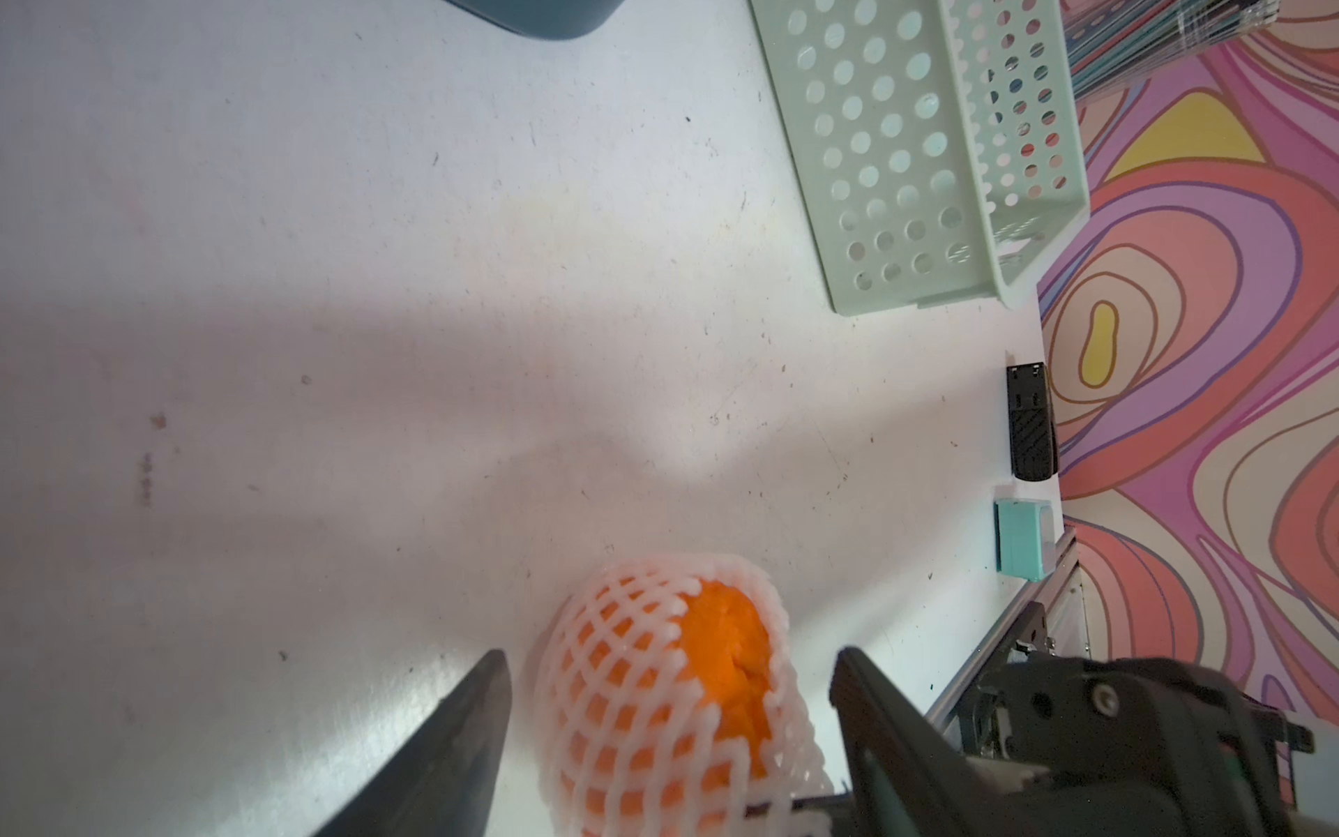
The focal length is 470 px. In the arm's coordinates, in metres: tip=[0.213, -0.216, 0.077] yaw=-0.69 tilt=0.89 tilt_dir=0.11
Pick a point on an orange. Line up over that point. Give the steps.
Orange: pixel (724, 652)
Spot straight below the gripper: (562, 621)
Gap right in the image ≈ 0.020 m
Gap up in the image ≈ -0.001 m
Image right, in the arm's axes = (cos(yaw), sin(yaw)) = (cos(-0.69), sin(-0.69)) = (0.771, -0.637)
Image up, in the arm's axes = (-sin(yaw), cos(yaw)) = (0.637, 0.771)
Move = gap right * image right + gap up * image up = 0.020 * (0.771, -0.637) + (-0.001) * (0.637, 0.771) = (0.015, -0.014) m
Target = tip + move = (0.213, -0.216) + (0.015, -0.014) = (0.228, -0.230) m
Length of the move = sqrt(0.015^2 + (-0.014)^2) = 0.021 m
Already lined up (within 0.02 m)? 0.021 >= 0.02, so no
